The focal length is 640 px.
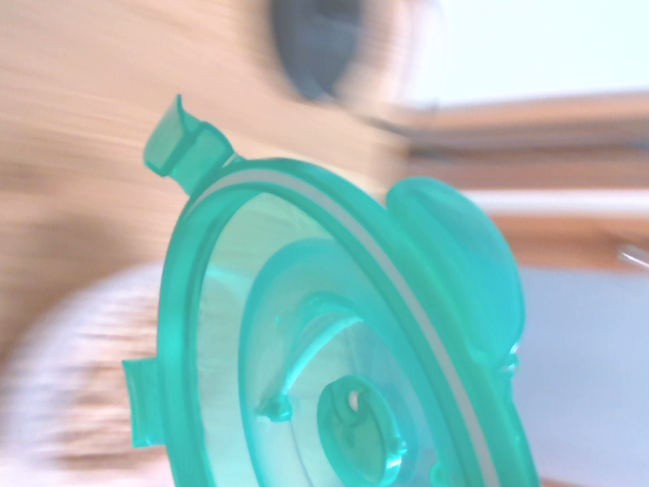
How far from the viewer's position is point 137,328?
429mm

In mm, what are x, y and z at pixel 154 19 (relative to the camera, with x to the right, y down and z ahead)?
(-114, -150, 430)

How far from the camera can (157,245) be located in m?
0.443

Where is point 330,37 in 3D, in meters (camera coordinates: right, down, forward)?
(0.005, -0.187, 0.580)

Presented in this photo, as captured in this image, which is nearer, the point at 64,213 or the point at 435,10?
the point at 64,213

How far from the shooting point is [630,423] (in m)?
1.254

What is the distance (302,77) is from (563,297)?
1019 mm

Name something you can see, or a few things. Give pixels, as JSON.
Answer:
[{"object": "lid", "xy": [338, 348]}]

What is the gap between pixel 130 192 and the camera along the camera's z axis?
1.390 ft

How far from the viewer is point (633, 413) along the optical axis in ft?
4.114

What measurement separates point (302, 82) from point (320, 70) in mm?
29

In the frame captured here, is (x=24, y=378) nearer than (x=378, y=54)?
Yes

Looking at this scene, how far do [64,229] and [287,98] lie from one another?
0.744ft

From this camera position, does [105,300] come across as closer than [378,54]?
Yes

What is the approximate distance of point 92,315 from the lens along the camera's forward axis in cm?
40.1

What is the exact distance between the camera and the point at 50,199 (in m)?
0.380

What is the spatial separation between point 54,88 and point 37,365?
0.162 metres

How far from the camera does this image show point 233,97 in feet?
1.613
